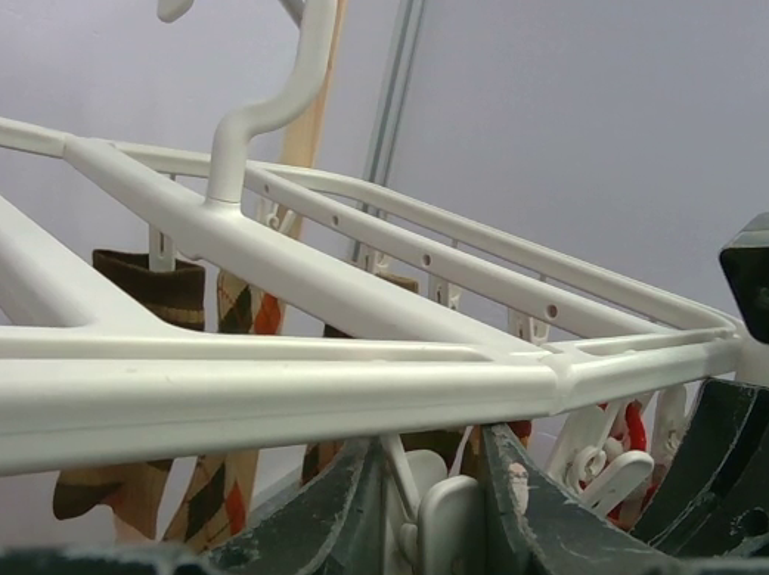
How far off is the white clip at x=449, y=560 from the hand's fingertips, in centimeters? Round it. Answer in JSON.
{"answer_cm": 4}
